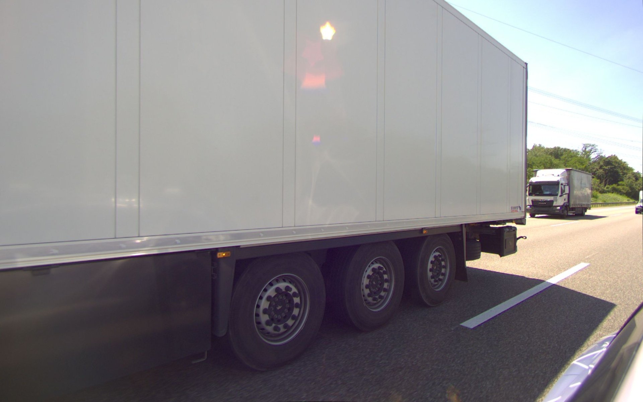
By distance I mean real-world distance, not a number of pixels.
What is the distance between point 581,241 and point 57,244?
13867mm

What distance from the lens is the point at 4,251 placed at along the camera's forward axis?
1.63 m

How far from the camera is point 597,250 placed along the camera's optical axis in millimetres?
9237

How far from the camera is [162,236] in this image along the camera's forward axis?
6.84ft

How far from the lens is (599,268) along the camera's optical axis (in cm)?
693

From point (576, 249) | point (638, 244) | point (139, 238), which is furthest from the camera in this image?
point (638, 244)

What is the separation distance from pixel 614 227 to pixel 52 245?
21.5 m

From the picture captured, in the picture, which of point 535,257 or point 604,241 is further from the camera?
point 604,241

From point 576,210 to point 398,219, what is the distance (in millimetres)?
30767

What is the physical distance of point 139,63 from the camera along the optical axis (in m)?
2.06

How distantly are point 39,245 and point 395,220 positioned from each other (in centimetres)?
294

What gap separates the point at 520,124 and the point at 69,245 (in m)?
6.94

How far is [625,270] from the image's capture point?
264 inches

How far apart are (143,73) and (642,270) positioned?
9.25 m

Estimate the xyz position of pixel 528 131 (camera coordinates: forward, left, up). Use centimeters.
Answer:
(642, -409, 123)

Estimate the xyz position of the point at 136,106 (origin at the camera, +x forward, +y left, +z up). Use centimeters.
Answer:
(205, 112, 54)

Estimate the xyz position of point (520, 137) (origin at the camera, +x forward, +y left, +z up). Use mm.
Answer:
(6190, -3787, 1076)

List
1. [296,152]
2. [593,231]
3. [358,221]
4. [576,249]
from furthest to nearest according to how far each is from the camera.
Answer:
[593,231] > [576,249] > [358,221] > [296,152]

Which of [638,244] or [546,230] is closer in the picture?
[638,244]

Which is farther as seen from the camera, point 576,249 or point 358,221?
point 576,249

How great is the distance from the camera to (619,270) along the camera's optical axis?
6.74 metres

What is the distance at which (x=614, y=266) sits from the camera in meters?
7.14

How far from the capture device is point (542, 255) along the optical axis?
8508 mm
